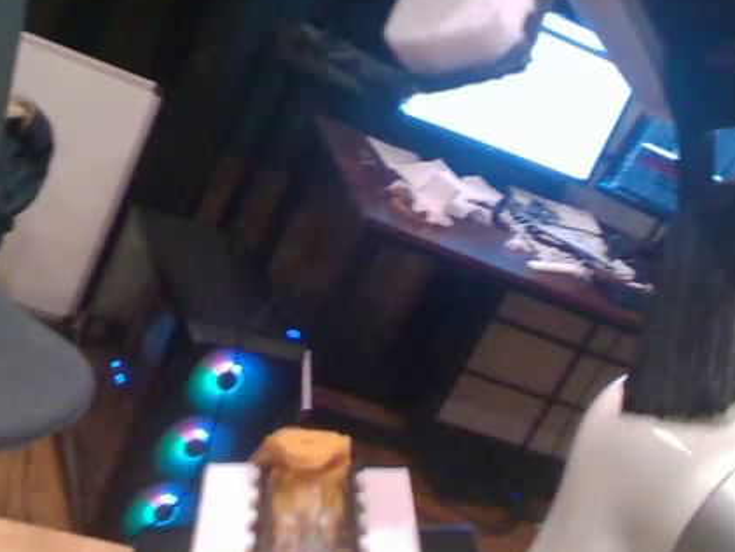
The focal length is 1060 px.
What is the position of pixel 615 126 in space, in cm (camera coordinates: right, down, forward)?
(51.4, -31.0, 222.9)

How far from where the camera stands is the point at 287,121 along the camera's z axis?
2.246 meters

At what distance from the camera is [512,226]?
1956 millimetres

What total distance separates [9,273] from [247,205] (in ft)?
1.674

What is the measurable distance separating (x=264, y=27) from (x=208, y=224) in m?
0.547

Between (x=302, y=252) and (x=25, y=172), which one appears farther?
(x=302, y=252)

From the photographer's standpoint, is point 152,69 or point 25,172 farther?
point 152,69

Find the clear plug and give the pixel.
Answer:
(297, 542)

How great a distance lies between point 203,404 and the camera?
5.753ft

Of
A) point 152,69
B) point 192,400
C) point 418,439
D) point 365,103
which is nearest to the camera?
point 192,400

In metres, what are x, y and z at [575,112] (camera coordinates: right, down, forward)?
(0.423, -0.333, 2.185)

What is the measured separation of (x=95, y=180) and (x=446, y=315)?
1.066 metres

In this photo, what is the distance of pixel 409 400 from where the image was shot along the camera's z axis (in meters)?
2.865

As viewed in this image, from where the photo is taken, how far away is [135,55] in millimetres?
2463

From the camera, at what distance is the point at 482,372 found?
2.763m

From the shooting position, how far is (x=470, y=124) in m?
2.149

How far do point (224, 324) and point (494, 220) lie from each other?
0.531 meters

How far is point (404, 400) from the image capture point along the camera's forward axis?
2.862m
